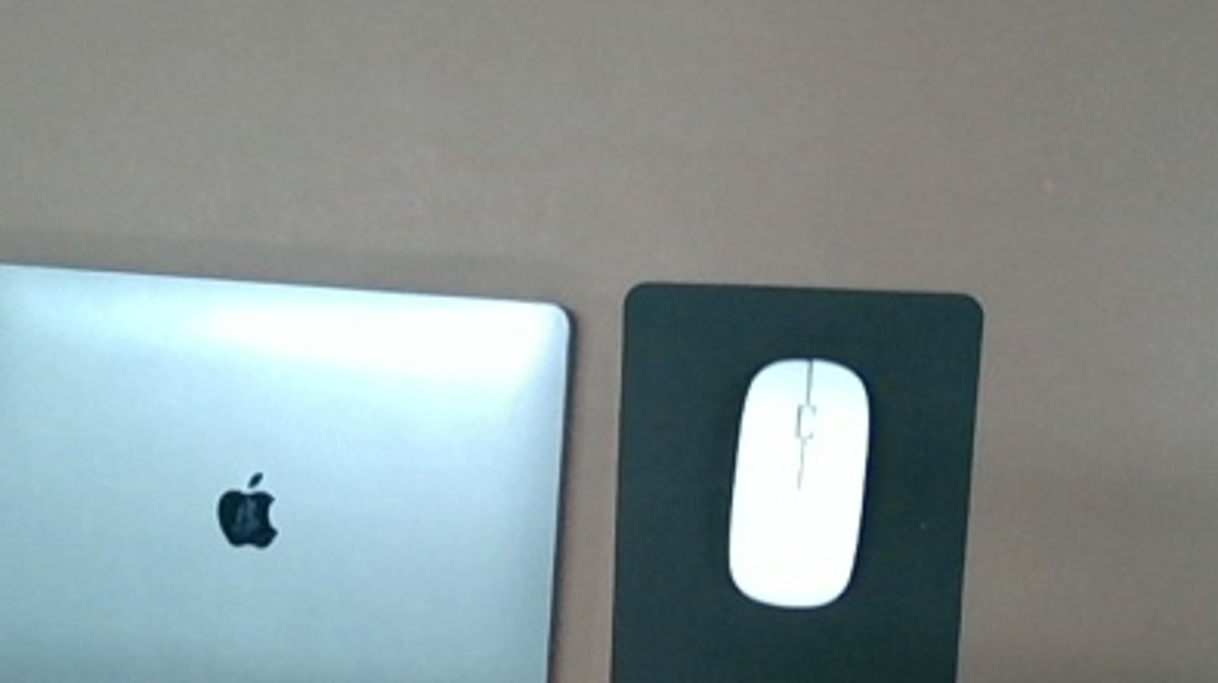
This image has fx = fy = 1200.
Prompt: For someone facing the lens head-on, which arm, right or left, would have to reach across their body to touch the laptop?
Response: left

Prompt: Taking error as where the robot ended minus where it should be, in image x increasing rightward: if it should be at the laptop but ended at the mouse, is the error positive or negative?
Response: positive

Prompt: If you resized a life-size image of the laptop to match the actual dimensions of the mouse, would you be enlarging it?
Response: no

